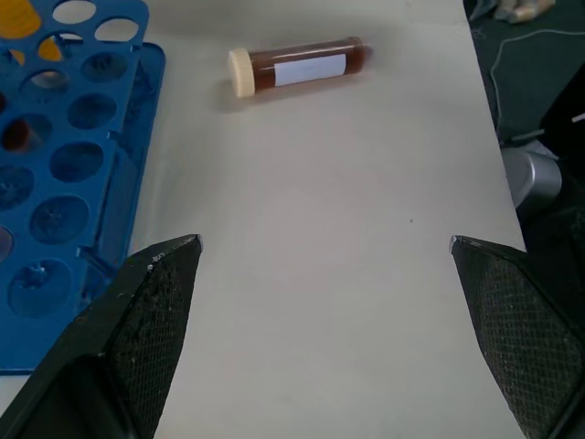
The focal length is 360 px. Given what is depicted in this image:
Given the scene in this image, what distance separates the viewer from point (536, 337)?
0.211 feet

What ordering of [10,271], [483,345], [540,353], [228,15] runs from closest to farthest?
[540,353] < [483,345] < [10,271] < [228,15]

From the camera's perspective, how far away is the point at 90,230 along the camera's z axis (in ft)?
0.568

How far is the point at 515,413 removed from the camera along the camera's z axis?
0.236 feet

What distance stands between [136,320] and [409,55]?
31.2 cm

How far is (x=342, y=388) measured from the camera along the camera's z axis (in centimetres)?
18.8

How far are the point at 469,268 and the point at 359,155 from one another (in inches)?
6.87

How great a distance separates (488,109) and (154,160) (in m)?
0.256

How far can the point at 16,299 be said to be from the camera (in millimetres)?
165

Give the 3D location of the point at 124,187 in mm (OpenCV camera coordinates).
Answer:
(-99, -20, 209)

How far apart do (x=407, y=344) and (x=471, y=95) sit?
20.7cm

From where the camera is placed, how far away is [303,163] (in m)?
0.248

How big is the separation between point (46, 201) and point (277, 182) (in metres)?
0.131

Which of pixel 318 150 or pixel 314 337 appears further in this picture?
pixel 318 150

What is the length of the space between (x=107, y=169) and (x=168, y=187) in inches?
1.97

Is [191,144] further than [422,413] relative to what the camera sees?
Yes

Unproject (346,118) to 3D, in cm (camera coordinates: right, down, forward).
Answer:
(4.0, -7.7, 26.8)

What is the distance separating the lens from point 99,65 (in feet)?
0.741

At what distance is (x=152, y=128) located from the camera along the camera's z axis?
9.96 inches

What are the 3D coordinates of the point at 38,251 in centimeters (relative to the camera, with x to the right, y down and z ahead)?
(-12.0, 1.5, 16.7)

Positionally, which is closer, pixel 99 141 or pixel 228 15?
pixel 99 141

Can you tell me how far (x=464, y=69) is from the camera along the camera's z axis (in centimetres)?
29.9

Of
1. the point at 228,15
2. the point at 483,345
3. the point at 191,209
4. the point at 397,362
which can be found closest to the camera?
the point at 483,345
